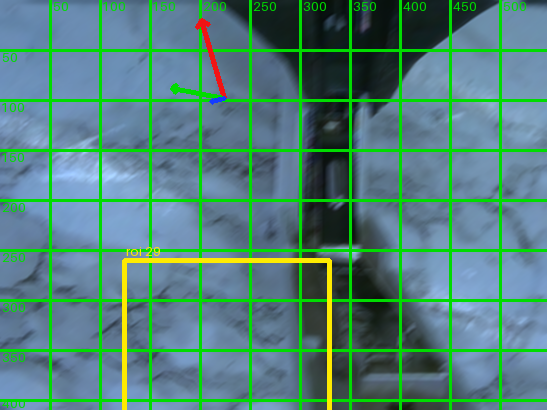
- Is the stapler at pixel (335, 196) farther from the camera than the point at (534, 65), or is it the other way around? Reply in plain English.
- Comparing how far the stapler at pixel (335, 196) and the point at (534, 65) are from the camera, the farther is the point at (534, 65).
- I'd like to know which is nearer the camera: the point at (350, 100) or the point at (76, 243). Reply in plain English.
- Between the point at (76, 243) and the point at (350, 100), the nearer to the camera turns out to be the point at (350, 100).
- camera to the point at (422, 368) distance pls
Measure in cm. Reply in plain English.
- The point at (422, 368) sits 9 cm from the camera.
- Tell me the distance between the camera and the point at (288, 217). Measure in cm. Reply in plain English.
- The z-distance from the camera to the point at (288, 217) is 15 cm.
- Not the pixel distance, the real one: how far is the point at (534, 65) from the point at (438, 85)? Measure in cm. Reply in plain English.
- The 3D distance between the point at (534, 65) and the point at (438, 85) comes to 4 cm.
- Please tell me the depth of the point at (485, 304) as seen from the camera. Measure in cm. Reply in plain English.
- Measured from the camera, the point at (485, 304) is 19 cm away.
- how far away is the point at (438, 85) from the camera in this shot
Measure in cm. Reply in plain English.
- In camera coordinates, the point at (438, 85) has a depth of 18 cm.
